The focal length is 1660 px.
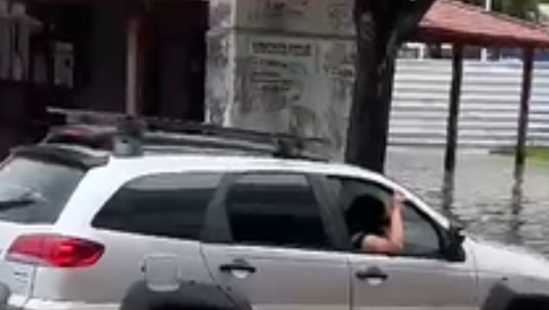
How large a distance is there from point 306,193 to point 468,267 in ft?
4.45

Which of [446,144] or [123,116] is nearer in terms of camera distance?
[123,116]

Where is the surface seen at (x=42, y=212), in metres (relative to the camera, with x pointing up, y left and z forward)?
(-0.34, 1.38, 9.91)

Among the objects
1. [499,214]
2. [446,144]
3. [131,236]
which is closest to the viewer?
[131,236]

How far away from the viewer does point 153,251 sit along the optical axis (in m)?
9.94

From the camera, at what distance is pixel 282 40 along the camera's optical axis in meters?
19.7

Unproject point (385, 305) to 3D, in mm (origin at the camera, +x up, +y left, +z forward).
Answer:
(-997, -735, 10997)

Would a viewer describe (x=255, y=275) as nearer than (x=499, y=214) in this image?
Yes

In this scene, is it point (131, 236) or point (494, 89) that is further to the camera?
point (494, 89)

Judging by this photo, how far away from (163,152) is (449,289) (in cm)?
225

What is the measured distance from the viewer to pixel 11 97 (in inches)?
1118

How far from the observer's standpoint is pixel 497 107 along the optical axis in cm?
3647

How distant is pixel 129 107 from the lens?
2431 cm

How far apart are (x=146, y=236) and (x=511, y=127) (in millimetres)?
27466

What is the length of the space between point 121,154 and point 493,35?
19511mm

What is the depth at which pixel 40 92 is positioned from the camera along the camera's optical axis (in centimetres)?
2791

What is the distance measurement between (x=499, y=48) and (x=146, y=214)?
21676 millimetres

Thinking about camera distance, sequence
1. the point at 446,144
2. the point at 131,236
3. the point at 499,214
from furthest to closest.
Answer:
the point at 446,144
the point at 499,214
the point at 131,236

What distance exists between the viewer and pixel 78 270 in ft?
31.7

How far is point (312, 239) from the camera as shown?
1068 centimetres

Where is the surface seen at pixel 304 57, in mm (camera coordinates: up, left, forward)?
(1184, -365, 20066)

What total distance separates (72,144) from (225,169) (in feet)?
3.33

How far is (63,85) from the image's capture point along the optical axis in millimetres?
27654
